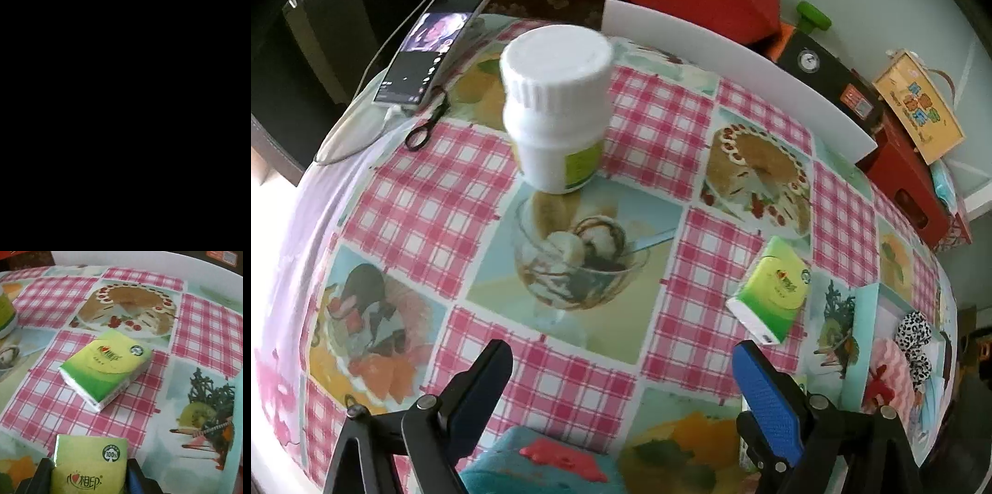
| depth of the pale open box seen at (240, 418) (inches) | 4.6 |
| camera depth of the tabletop seen at (52, 394) (inches) | 6.1 |
| foreground pick, the green tissue pack seen at (88, 486) vs the spot at pixel (27, 390) | green tissue pack seen at (88, 486) |
